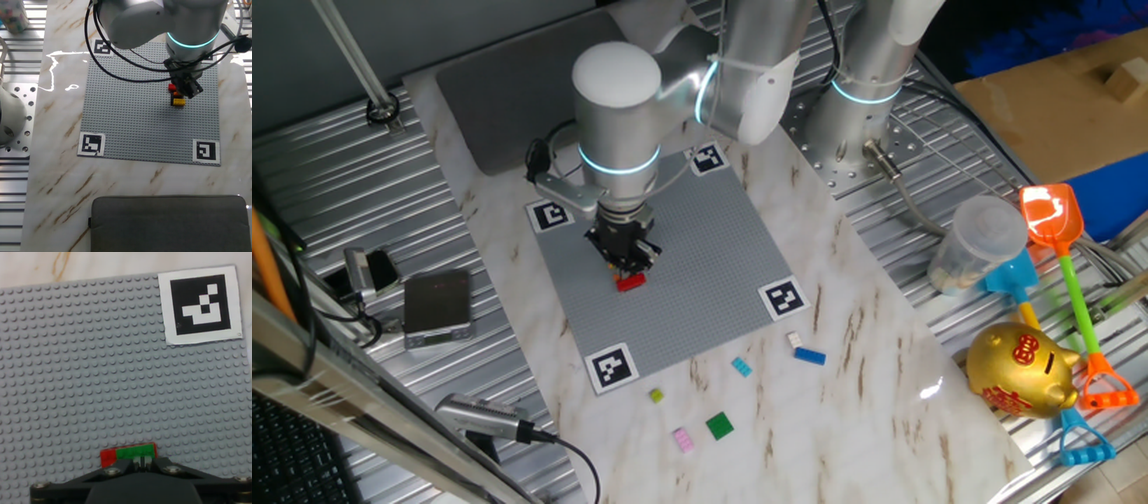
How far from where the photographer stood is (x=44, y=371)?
284 mm

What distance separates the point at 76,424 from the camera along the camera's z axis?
284 mm

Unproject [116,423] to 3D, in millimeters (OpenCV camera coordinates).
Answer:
(-8, 41, 284)

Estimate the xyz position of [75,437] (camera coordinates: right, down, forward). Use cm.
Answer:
(-4.4, 5.2, 28.2)

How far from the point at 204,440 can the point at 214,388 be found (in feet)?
0.159

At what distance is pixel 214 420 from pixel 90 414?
11.2 centimetres

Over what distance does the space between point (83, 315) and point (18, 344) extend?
62 millimetres

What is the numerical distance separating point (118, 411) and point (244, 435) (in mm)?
116

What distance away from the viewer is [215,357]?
28.3 centimetres

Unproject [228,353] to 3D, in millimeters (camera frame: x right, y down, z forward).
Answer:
(94, -23, 283)

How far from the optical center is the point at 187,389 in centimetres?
28.3

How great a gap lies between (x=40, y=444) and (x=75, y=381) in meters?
0.062

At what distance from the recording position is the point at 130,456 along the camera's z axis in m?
0.266

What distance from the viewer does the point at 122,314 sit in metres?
0.283

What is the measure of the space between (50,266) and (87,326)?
62 mm

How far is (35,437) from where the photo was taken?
28.3 cm

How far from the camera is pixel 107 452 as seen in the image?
10.62 inches

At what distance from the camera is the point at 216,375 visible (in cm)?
28.4
